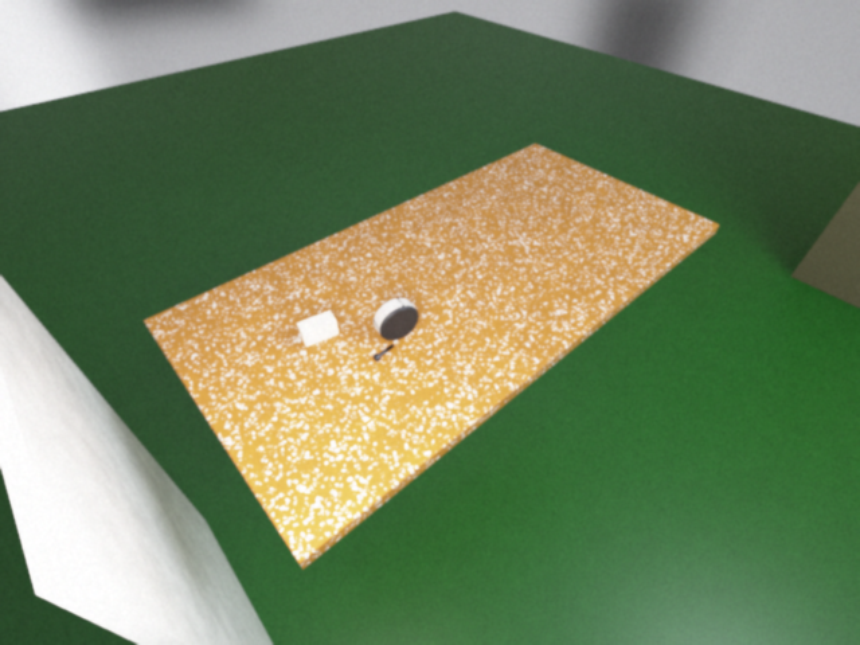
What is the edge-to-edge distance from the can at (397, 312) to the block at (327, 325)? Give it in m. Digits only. 0.075
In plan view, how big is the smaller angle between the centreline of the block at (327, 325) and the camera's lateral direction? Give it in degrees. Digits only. 31
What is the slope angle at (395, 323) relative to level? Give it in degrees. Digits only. 89
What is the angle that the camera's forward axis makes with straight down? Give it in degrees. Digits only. 44
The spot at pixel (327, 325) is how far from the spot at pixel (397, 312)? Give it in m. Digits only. 0.145
